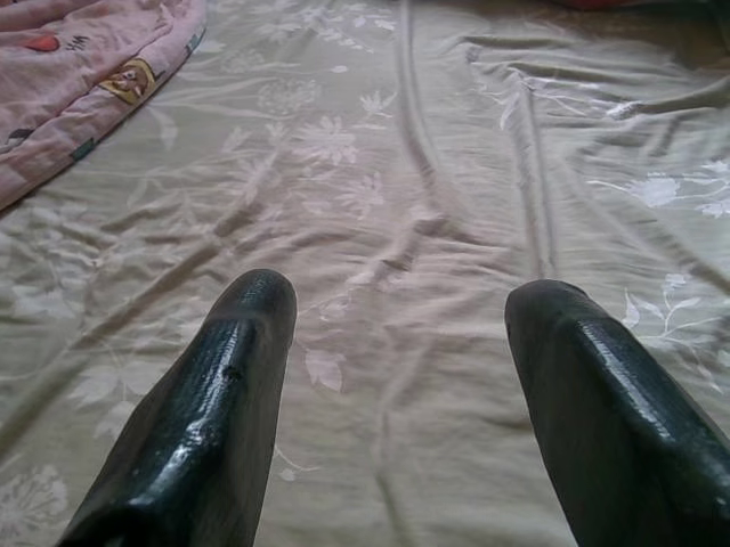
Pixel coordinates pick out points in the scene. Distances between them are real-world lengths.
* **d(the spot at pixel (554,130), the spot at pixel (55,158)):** 596 mm
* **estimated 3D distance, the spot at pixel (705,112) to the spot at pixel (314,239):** 545 mm
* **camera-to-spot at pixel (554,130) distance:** 577 mm
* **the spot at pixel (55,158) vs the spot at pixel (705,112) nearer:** the spot at pixel (55,158)
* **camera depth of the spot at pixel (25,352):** 386 mm
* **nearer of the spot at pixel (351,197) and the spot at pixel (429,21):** the spot at pixel (351,197)
